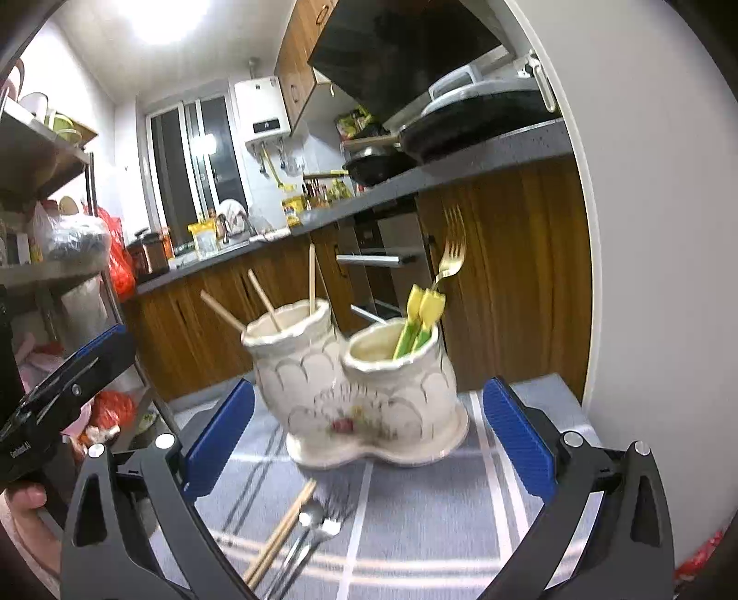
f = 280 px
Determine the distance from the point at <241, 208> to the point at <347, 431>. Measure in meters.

1.847 m.

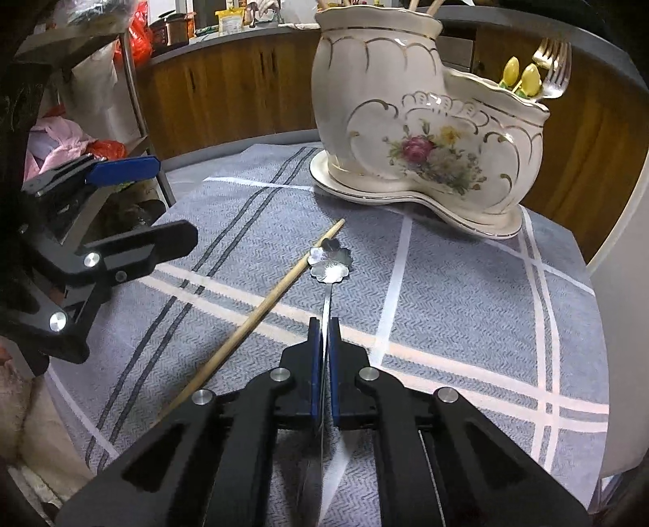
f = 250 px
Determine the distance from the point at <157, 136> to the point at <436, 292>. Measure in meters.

1.688 m.

